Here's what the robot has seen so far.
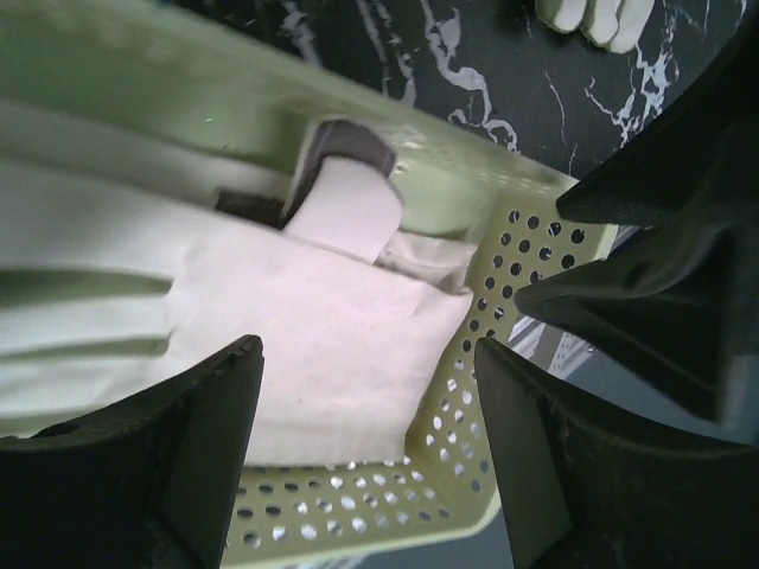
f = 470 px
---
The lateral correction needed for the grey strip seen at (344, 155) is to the left.
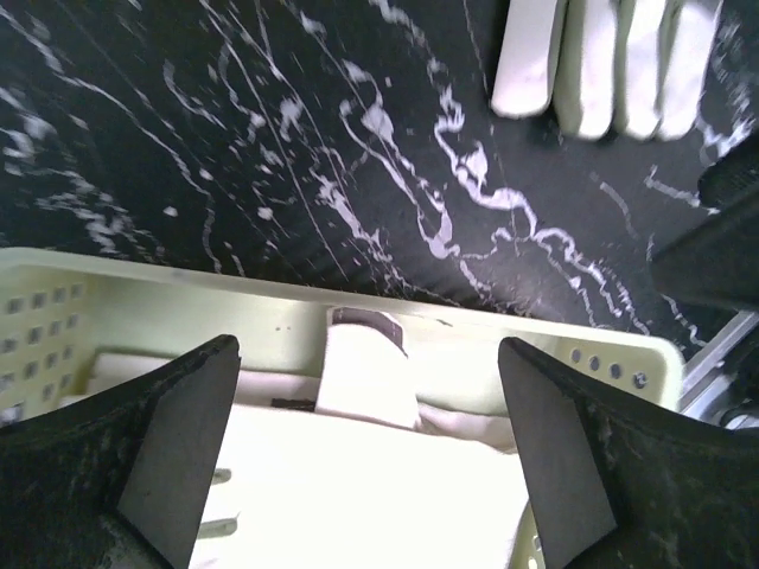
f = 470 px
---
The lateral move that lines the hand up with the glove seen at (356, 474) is 0.7 cm left.
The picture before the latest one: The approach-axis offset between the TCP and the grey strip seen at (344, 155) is 8.0 cm.
